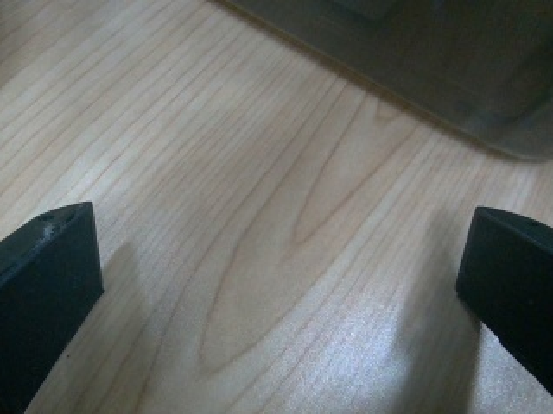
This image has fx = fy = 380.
- Need depth of the surface at (x=123, y=85) from the camera. Roughly is fine. Say it as you would aloud.
- twelve centimetres
- The surface at (x=510, y=47) is how far from the camera? Roughly is fine. Say it as you would aloud.
- nine centimetres
- In this picture, how far from the camera is the surface at (x=177, y=99)? Roughly is fine. Say it as you would aloud.
- twelve centimetres
- What's the camera's distance to the surface at (x=97, y=351)? Roughly is fine. Say it as you would aloud.
- nine centimetres
- Tell me the distance from the viewpoint to the surface at (x=175, y=178). Roughly is fine. Say it as you would aloud.
- eleven centimetres
- the surface at (x=277, y=207) further than 4 centimetres from cam
(yes/no)
- yes
